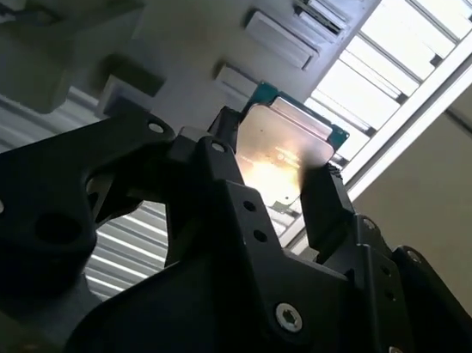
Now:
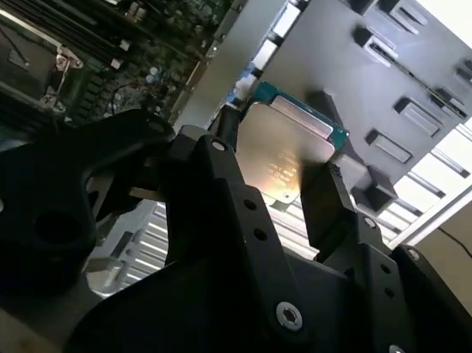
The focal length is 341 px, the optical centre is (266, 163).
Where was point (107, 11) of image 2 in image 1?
out of view
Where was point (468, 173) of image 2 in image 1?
[375, 130]
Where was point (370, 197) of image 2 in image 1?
hidden
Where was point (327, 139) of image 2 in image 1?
moved
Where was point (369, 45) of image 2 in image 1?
out of view
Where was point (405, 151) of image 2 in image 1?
hidden
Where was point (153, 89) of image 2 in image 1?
out of view
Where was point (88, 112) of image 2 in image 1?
out of view
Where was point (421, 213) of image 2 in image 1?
hidden
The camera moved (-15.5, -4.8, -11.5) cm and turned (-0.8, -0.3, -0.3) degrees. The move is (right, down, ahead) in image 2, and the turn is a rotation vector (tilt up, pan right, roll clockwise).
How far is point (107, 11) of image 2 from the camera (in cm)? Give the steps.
Same point in image 1: out of view, so can't triangulate
Depth ≈ 29.9 cm
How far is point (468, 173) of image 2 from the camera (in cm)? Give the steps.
Same point in image 1: (375, 130)
Lens distortion: small
Corrected for the turn = (375, 130) rotated by (0.8, 0.3, 0.3) degrees = (377, 126)
Parallax in x = 377 - 468 = -91 px
Pixels from centre = 377 - 266 = 111 px
Depth = (focal length * move right - pixels from centre * move ahead) / parallax = (341 * (-15.5) - 111 * (-11.5)) / (-91) = (-5285.5 - (-1276.5)) / (-91) = -4009 / (-91) = 44.1 cm
